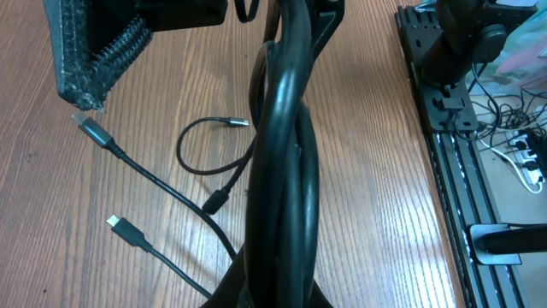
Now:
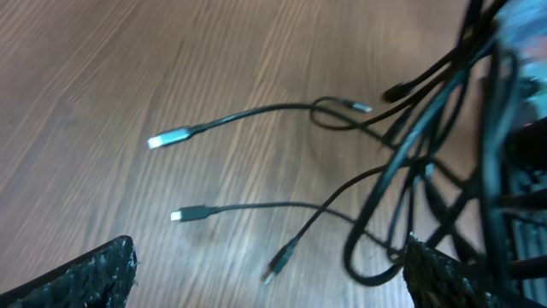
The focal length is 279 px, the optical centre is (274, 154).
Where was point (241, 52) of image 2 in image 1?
[166, 53]
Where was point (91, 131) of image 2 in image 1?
[51, 157]
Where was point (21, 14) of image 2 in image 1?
out of view
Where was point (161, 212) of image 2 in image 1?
[124, 207]
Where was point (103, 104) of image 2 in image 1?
[56, 132]
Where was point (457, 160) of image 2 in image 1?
[381, 95]
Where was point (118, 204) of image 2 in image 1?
[87, 210]
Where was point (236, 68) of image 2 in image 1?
[164, 68]
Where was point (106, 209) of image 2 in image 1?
[78, 216]
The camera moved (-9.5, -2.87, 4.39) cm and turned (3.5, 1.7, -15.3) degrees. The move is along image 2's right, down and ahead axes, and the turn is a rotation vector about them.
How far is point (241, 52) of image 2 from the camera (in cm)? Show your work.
In image 1: (166, 53)
Lens distortion: small
Without the rotation = (166, 53) rotated by (-3.5, -1.7, 15.3) degrees = (187, 45)
Parallax in x = 187 − 241 = -54 px
Pixels from centre = 187 − 274 = -87 px
Depth = (focal length × move right − pixels from centre × move ahead) ÷ parallax = (279 × (-9.5) − (-87) × 4.39) ÷ (-54) = (-2650.5 − (-381.93)) ÷ (-54) = -2268.57 ÷ (-54) = 42.0 cm
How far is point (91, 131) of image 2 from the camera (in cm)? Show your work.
In image 1: (51, 157)
Lens distortion: small
Without the rotation = (51, 157) rotated by (-3.5, -1.7, 15.3) degrees = (43, 113)
Parallax in x = 43 − 91 = -48 px
Pixels from centre = 43 − 274 = -231 px
Depth = (focal length × move right − pixels from centre × move ahead) ÷ parallax = (279 × (-9.5) − (-231) × 4.39) ÷ (-48) = (-2650.5 − (-1014.09)) ÷ (-48) = -1636.41 ÷ (-48) = 34.1 cm
